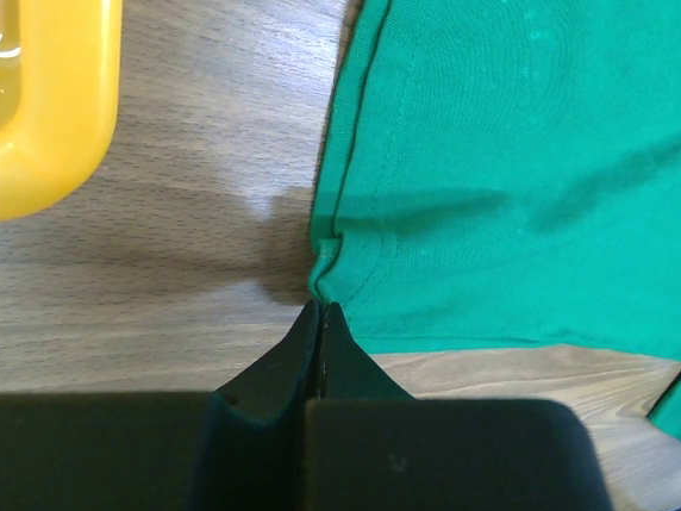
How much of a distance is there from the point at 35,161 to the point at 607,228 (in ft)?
0.820

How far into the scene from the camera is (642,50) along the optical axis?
19.4cm

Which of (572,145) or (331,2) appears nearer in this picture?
(331,2)

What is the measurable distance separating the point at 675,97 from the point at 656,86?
0.054 ft

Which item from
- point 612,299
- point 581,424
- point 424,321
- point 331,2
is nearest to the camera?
point 581,424

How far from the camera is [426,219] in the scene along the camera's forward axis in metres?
0.181

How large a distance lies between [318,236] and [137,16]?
3.32 inches

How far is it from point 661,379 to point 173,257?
15.65 inches

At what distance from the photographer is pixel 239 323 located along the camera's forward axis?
0.167m

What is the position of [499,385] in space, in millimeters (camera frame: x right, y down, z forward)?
(90, 74, 263)

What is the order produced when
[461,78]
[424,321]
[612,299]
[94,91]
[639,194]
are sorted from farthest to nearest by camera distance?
1. [612,299]
2. [639,194]
3. [424,321]
4. [461,78]
5. [94,91]

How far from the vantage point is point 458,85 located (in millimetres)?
163

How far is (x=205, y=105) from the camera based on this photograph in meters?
0.131

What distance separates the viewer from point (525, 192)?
7.92 inches

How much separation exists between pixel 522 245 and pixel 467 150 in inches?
2.31

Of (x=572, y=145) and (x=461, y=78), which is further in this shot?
(x=572, y=145)

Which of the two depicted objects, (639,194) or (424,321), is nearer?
(424,321)

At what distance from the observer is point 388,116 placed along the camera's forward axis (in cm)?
15.7

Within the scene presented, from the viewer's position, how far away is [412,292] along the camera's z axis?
0.631ft

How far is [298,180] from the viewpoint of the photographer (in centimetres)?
15.4

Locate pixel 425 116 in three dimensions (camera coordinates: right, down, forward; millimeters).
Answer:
(30, -49, 163)

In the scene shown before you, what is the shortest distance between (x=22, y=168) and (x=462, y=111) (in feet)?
0.467

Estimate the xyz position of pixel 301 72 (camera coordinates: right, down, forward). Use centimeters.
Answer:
(-1.2, -5.5, 13.9)
